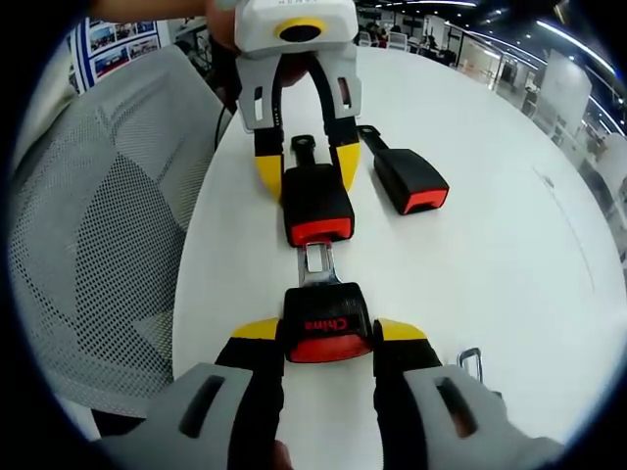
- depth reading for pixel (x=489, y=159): 254 millimetres.
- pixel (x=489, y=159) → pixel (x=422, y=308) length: 312 millimetres.
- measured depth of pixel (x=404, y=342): 80 millimetres.
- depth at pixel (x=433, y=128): 283 millimetres.
